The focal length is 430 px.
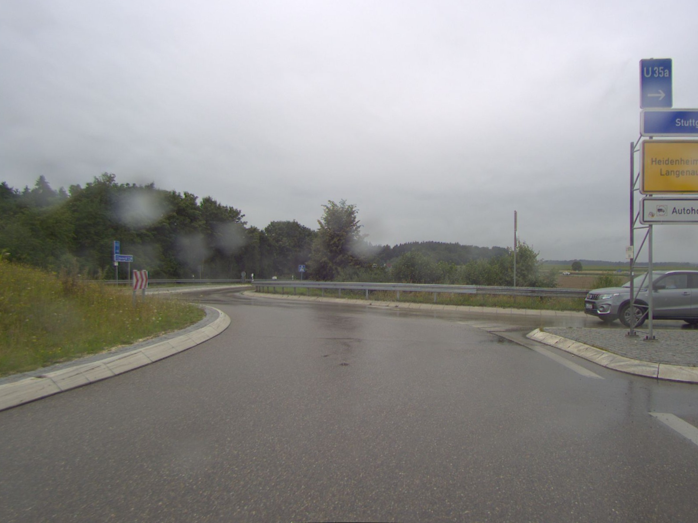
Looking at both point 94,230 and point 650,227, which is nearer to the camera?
point 650,227

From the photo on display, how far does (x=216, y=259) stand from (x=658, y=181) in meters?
66.2

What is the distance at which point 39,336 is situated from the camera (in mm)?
7255

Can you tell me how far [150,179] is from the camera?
5518 centimetres

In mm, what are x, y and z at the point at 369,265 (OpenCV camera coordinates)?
(1393, 266, 29644)

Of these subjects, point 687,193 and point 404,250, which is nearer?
point 687,193

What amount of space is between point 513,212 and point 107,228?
147 ft

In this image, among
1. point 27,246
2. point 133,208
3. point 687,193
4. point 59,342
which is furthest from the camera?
point 133,208

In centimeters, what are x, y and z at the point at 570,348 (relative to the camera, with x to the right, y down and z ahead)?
(411, 156, 792)

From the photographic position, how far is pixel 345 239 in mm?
29087

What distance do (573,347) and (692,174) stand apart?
13.1ft

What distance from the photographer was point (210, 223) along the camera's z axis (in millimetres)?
64252

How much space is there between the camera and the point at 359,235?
3055 cm

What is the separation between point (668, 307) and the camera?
39.6ft

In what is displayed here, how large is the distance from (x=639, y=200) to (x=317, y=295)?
16047mm

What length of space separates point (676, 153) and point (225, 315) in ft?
35.6

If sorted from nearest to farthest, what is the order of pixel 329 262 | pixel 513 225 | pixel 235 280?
pixel 513 225
pixel 329 262
pixel 235 280

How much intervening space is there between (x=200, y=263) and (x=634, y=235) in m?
57.3

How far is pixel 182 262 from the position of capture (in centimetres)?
6074

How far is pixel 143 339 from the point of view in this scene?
7.29m

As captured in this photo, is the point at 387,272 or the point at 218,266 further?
the point at 218,266

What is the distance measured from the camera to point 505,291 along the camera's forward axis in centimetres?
1715

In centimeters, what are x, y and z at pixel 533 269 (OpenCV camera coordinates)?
(891, 40, 2064)
